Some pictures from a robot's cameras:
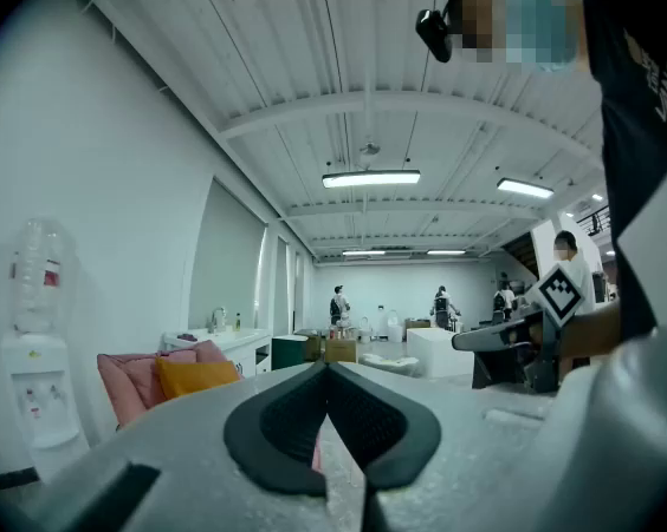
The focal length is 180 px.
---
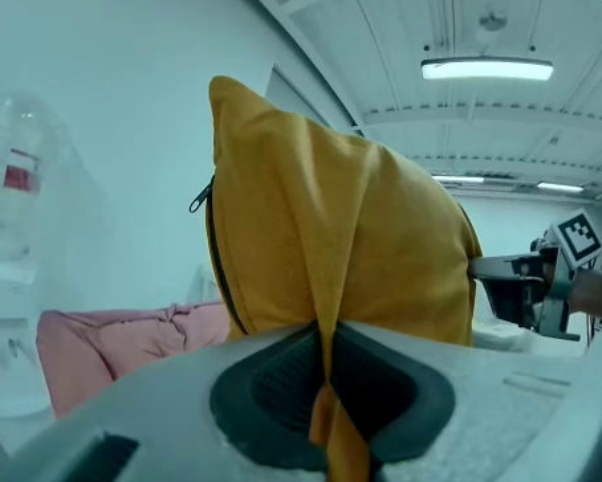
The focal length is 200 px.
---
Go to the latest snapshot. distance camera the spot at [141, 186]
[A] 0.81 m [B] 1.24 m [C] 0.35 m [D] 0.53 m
[A] 0.81 m
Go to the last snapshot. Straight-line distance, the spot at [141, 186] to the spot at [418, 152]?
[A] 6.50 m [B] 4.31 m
[B] 4.31 m
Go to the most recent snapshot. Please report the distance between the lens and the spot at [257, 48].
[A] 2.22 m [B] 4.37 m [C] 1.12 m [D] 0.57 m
[C] 1.12 m
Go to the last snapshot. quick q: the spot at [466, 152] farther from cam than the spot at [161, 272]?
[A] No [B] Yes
[B] Yes
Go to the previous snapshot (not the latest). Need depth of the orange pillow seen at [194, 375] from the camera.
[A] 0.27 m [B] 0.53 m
[B] 0.53 m
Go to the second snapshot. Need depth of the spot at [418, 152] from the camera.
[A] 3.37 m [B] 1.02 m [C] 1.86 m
[A] 3.37 m
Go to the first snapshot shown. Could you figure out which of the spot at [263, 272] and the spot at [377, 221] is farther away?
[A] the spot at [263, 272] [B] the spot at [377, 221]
[B] the spot at [377, 221]
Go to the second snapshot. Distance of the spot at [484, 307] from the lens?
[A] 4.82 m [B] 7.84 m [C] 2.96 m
[C] 2.96 m
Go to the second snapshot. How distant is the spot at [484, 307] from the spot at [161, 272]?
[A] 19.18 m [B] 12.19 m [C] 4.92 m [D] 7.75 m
[C] 4.92 m
